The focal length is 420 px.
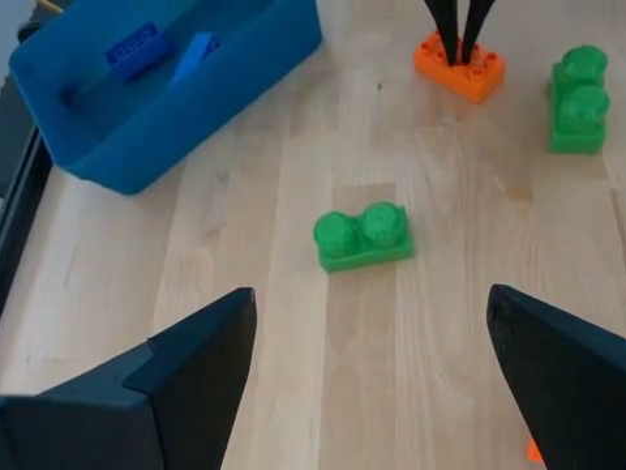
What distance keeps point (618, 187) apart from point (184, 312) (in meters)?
0.31

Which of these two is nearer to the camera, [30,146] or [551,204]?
[551,204]

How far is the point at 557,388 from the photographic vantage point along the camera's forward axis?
0.250 ft

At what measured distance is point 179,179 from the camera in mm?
378

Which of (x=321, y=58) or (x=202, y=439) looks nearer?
(x=202, y=439)

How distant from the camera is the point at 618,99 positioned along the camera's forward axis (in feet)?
0.92

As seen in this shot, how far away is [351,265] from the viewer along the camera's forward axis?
0.29m

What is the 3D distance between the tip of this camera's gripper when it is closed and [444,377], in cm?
16.9

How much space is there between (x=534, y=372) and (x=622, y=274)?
0.687ft

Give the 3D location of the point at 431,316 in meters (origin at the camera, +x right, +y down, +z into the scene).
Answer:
(0.076, 0.052, 0.266)

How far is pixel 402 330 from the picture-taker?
26.9 centimetres

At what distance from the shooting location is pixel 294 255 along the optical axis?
31.5 centimetres

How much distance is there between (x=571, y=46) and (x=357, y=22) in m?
0.18

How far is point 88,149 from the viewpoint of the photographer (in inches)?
15.58

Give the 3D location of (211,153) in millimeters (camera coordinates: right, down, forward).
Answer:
(-89, -72, 378)

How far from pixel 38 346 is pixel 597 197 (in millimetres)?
436

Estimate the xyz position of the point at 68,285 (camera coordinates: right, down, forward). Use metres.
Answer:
(-0.210, 0.043, 0.372)

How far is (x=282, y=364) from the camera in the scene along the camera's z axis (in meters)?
0.28

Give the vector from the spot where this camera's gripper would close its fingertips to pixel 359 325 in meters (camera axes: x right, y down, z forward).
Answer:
(0.015, 0.040, 0.170)

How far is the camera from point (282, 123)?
1.202 feet

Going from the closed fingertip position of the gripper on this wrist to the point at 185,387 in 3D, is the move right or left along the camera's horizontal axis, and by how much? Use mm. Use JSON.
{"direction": "left", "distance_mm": 36}

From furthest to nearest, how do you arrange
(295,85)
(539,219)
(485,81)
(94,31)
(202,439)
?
(94,31) → (295,85) → (485,81) → (539,219) → (202,439)

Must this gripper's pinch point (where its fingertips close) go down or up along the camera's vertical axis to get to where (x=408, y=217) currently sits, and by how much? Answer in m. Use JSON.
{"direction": "up", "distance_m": 0.033}

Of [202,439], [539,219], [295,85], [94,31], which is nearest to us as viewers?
[202,439]

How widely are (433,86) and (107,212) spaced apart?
303 millimetres

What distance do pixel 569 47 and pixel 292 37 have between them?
0.22 metres

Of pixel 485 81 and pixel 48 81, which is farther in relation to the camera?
pixel 48 81
